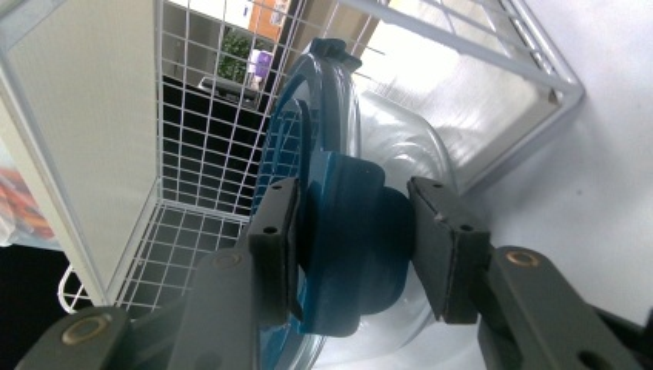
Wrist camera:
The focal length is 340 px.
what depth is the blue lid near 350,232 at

Roughly 81mm.

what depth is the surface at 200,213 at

Roughly 474mm.

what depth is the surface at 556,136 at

Roughly 110mm.

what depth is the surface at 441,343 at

Roughly 140mm.

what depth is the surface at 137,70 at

Roughly 254mm.

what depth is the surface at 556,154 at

Roughly 108mm.

